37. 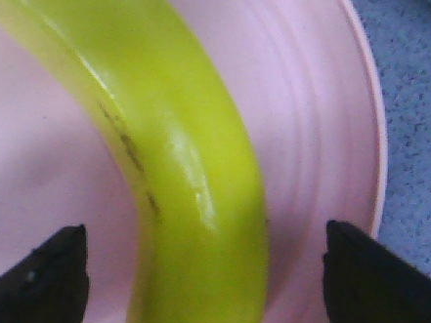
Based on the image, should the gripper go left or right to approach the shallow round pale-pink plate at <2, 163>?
Left.

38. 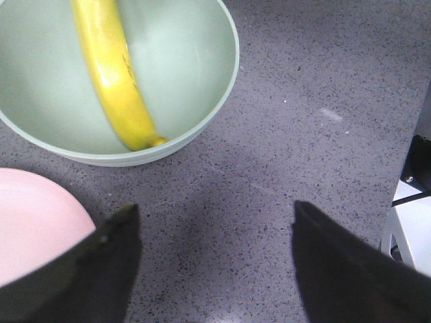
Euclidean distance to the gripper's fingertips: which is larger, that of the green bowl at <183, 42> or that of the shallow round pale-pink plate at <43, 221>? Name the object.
The green bowl.

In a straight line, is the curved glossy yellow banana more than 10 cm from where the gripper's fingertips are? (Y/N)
Y.

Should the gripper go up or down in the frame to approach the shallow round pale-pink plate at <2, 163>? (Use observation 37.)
Up.

